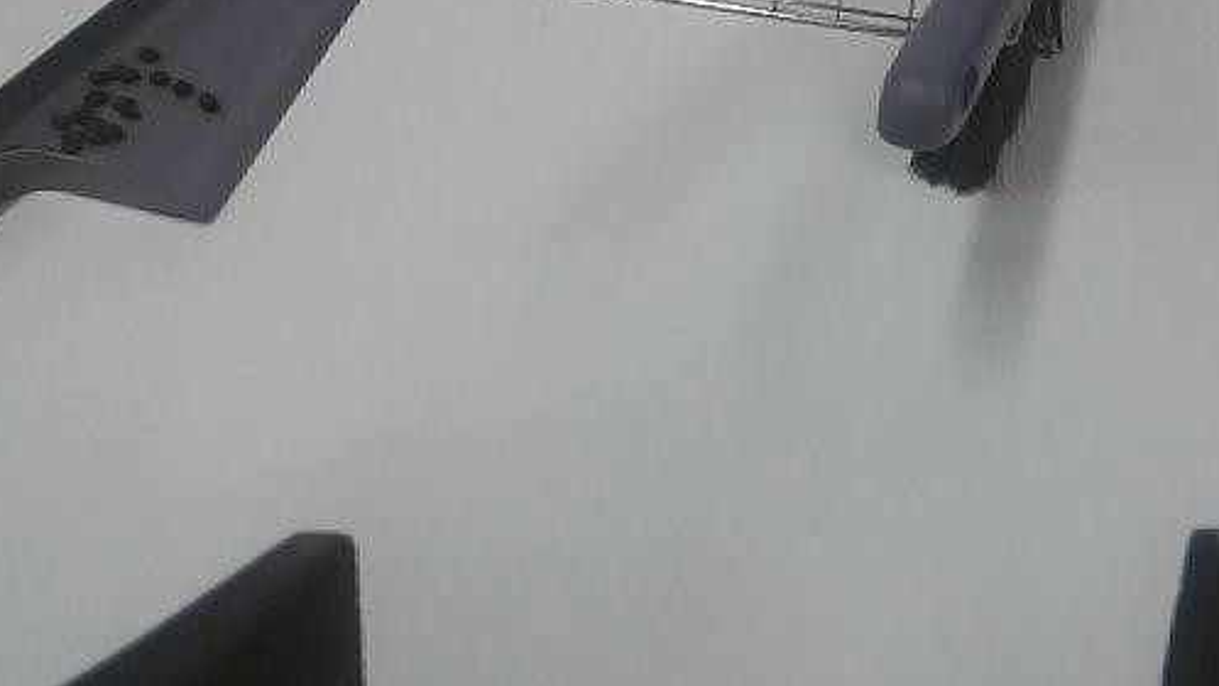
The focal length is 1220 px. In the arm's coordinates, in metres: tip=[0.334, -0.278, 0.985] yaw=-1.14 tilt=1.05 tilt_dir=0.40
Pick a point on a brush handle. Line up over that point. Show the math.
Brush handle: pixel (943, 64)
Where the gripper would land: below the image
Offset right in the image ≈ 0.074 m
Offset up in the image ≈ 0.269 m
Image right, in the arm's axes = (cos(yaw), sin(yaw)) = (cos(-1.14), sin(-1.14)) = (0.418, -0.909)
Image up, in the arm's axes = (-sin(yaw), cos(yaw)) = (0.909, 0.418)
Move = offset right * image right + offset up * image up = 0.074 * (0.418, -0.909) + 0.269 * (0.909, 0.418) = (0.275, 0.045) m
New position = tip + move = (0.334, -0.278) + (0.275, 0.045) = (0.609, -0.233) m
Length of the move = sqrt(0.275^2 + 0.045^2) = 0.279 m
Lined up before the move (within 0.02 m)? 0.279 >= 0.02, so no
